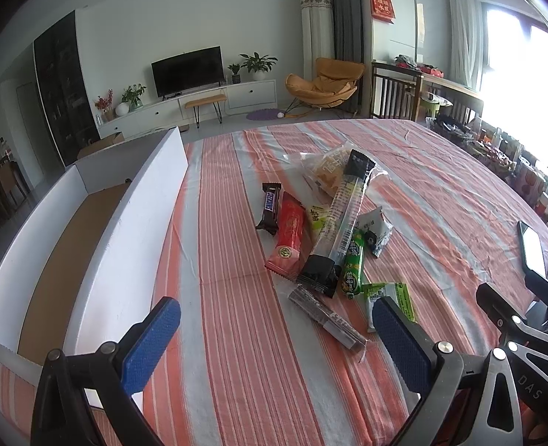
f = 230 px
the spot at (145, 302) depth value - 0.22 m
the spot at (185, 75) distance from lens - 2.22 m
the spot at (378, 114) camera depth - 2.16 m
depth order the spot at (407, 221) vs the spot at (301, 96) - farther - The spot at (301, 96)
